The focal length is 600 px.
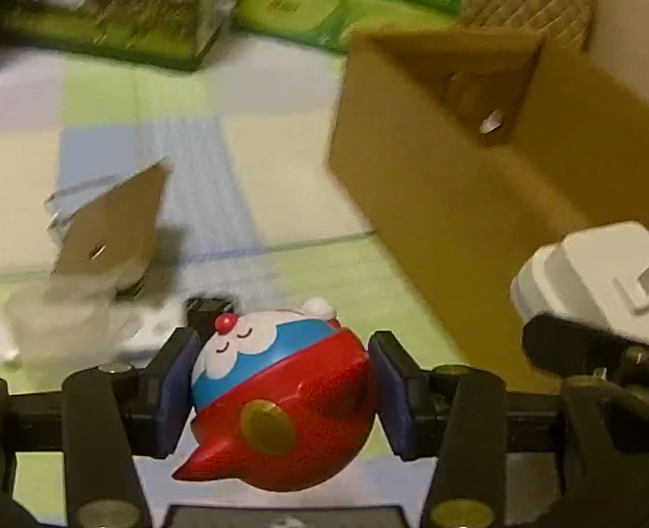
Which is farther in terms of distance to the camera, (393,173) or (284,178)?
(284,178)

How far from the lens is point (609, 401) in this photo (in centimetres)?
9.0

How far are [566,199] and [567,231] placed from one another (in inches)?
1.95

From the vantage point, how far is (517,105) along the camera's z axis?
0.55 m

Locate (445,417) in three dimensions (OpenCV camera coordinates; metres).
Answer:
(0.022, 0.028, 0.107)

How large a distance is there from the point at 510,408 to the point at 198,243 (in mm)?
343

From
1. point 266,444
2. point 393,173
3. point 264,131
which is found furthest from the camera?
point 264,131

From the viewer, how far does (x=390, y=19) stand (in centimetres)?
62.3

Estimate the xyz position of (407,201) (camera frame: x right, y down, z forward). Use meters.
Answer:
(0.056, -0.041, 0.401)

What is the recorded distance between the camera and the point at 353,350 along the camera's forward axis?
0.13 m

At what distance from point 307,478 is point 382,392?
0.03 m

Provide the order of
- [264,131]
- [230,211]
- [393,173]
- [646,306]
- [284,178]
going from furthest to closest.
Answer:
[264,131], [284,178], [230,211], [393,173], [646,306]

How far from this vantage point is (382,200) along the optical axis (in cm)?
43.2

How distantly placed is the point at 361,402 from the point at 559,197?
46.6 cm

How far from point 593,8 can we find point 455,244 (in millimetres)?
856

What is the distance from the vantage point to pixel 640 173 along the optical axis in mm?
448

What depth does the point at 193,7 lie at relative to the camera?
1.743ft

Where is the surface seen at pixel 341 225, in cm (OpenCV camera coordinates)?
(1.3, -2.9, 45.9)

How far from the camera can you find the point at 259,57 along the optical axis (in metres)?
0.64

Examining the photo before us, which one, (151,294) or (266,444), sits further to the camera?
(151,294)

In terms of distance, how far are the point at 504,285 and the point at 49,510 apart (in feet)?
0.87

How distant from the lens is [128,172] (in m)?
0.46
